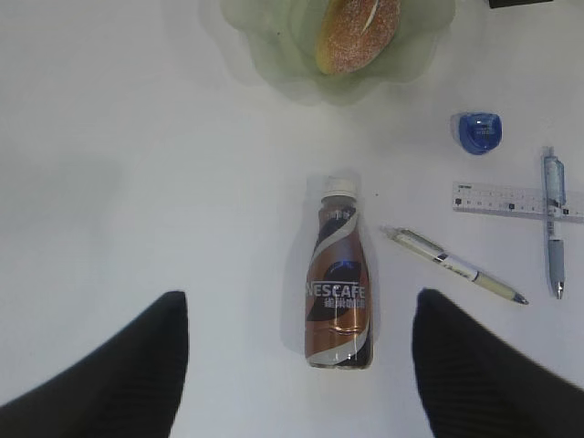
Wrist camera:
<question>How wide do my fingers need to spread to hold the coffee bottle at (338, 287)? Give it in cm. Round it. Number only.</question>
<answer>5</answer>
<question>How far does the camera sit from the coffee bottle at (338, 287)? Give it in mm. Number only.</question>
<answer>372</answer>
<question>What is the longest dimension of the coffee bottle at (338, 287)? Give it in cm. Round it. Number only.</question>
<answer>16</answer>
